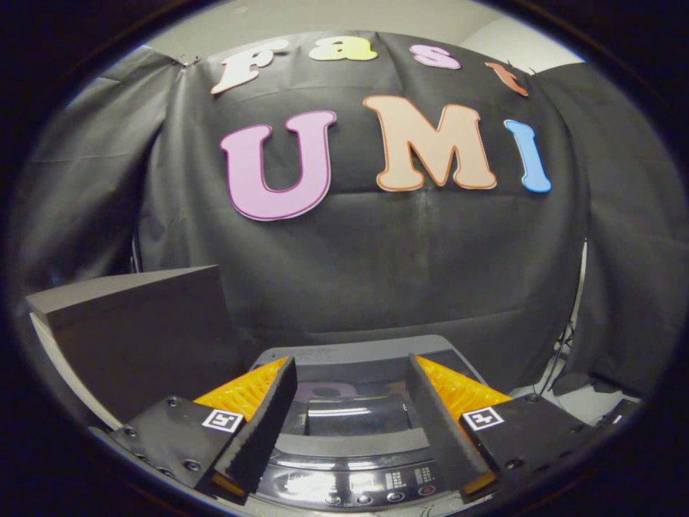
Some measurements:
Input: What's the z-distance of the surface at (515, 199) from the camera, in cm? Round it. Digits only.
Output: 43
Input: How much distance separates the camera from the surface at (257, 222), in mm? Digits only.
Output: 452
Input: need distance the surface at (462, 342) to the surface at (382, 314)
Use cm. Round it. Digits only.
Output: 21
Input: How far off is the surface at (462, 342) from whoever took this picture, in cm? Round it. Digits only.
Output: 45
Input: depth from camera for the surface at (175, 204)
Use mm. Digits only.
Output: 459
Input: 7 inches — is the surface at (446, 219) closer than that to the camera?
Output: no
